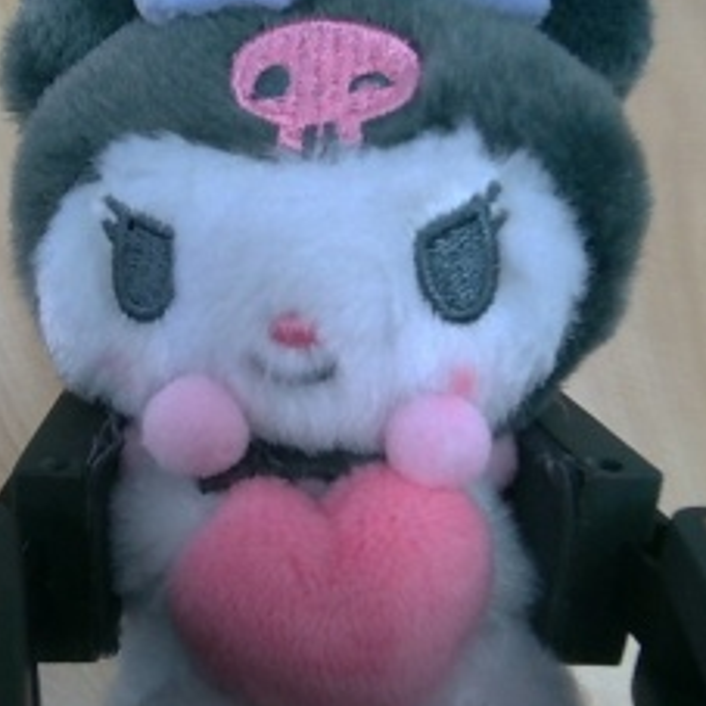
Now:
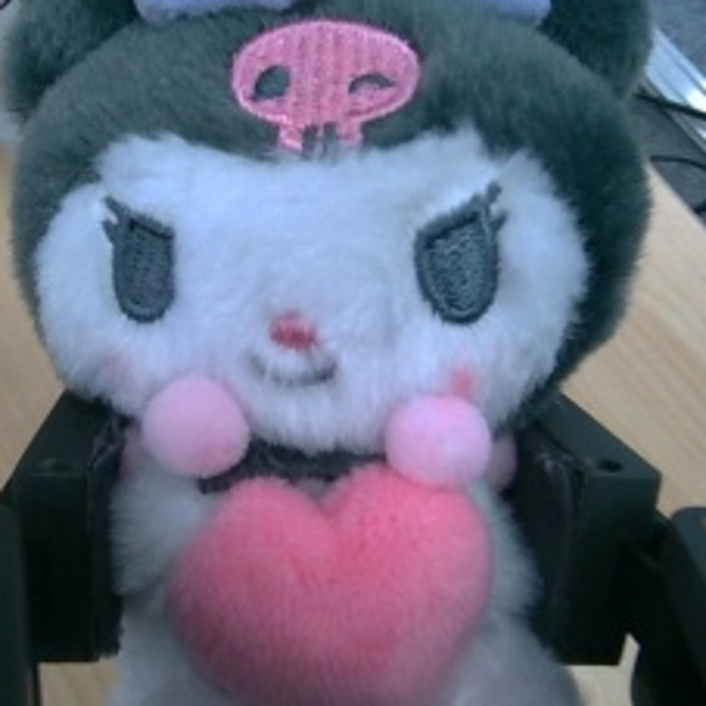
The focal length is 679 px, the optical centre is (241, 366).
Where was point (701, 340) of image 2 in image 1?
out of view
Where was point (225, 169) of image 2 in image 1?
moved
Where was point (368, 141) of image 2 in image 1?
moved
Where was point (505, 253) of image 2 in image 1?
moved
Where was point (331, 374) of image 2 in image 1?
moved
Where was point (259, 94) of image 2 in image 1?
moved
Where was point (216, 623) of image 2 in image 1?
moved
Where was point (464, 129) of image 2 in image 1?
moved
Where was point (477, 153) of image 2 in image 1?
moved
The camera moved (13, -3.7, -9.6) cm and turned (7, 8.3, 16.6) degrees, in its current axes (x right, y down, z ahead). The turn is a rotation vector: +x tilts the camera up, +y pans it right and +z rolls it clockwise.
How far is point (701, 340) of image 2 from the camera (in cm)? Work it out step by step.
In image 1: out of view, so can't triangulate
Depth by eye: about 34.3 cm
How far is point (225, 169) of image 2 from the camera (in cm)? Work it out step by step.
In image 1: it moved, so can't triangulate
Depth by eye: about 7.3 cm
